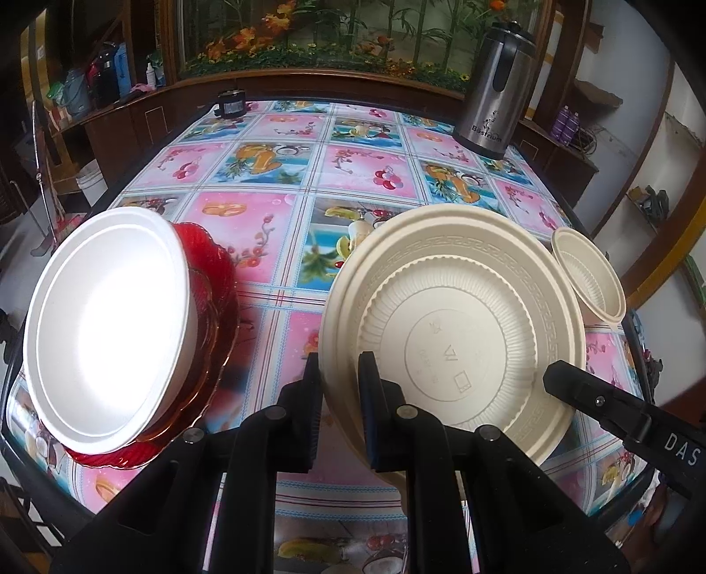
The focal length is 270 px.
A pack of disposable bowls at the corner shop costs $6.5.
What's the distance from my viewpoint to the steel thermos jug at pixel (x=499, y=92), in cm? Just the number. 34.4
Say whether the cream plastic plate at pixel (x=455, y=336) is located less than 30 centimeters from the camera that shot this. Yep
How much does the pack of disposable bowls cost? $6.5
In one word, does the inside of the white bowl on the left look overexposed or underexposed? Overexposed
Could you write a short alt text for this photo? A black gripper reaches over a table with a colourful fruit-print cover, holding bowls, plates and a steel jug.
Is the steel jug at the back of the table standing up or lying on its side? Standing upright
